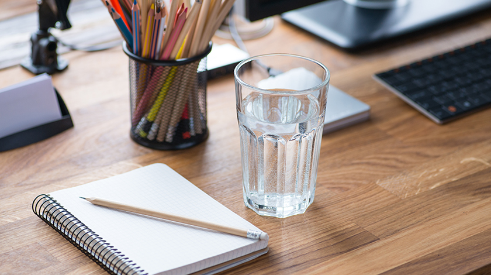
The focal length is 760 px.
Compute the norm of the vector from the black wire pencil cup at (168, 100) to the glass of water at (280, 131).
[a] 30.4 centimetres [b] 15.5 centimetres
[b]
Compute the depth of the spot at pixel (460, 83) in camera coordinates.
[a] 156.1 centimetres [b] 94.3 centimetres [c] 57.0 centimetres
[b]
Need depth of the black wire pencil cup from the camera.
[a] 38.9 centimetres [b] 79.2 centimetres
[b]
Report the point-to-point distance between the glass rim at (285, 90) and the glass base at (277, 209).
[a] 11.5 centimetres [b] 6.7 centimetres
[a]
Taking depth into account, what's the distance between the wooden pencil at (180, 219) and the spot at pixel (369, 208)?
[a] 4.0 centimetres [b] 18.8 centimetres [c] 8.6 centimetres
[b]
